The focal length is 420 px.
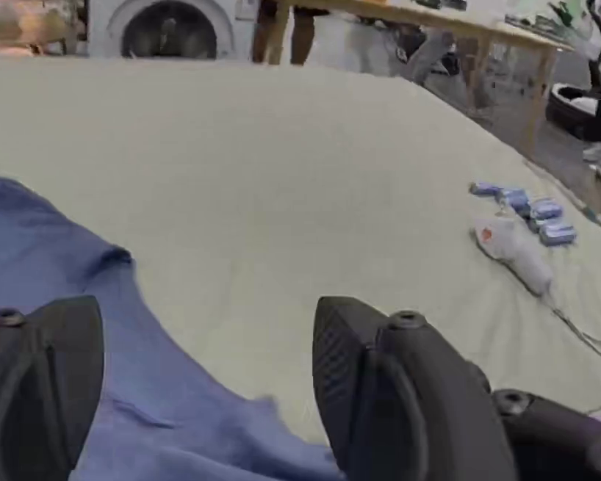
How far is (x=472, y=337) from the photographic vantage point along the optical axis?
15.18 inches

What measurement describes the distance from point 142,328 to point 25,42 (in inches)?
60.11

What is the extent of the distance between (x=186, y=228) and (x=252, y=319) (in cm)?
13.0

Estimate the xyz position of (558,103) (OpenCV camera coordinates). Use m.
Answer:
(2.361, -1.009, 3.228)

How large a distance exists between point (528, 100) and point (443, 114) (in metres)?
4.068

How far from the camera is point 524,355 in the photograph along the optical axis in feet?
1.227

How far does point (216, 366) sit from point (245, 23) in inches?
51.33

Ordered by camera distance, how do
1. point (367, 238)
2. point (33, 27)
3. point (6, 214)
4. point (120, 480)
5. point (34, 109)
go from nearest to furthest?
1. point (120, 480)
2. point (6, 214)
3. point (367, 238)
4. point (34, 109)
5. point (33, 27)

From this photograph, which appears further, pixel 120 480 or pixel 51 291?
pixel 51 291

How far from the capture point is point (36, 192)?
1.304 ft

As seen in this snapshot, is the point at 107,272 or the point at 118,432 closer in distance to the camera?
the point at 118,432

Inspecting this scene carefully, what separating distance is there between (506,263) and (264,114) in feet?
1.518

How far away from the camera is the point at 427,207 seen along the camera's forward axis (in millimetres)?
558

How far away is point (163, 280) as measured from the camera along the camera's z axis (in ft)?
1.187

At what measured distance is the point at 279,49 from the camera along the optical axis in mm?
1474

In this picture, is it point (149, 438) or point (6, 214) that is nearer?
point (149, 438)

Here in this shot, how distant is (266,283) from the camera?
392mm

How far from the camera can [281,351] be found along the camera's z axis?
1.105 ft

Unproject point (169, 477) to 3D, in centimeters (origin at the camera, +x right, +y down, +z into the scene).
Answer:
(-6.9, 15.1, 22.9)

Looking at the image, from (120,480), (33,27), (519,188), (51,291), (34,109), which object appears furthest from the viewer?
(33,27)

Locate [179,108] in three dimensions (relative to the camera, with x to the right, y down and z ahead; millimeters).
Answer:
(-201, -219, 654)

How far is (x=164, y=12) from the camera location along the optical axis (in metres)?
1.206

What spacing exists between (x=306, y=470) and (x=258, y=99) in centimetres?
66.1
